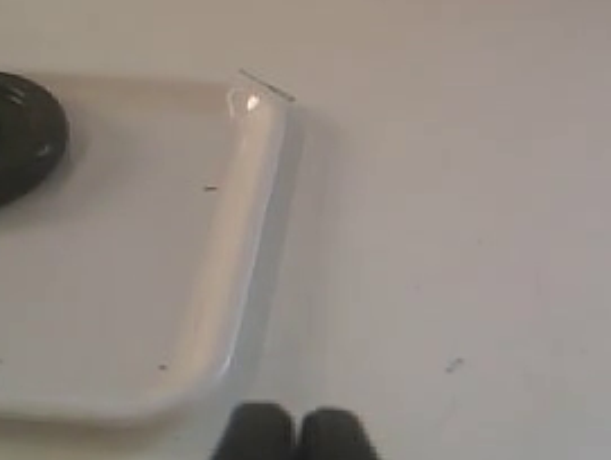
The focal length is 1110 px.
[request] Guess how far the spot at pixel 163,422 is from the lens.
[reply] 36.4 centimetres.
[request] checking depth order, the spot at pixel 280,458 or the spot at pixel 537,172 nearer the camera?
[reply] The spot at pixel 280,458.
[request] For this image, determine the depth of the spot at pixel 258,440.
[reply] 10.1 centimetres.
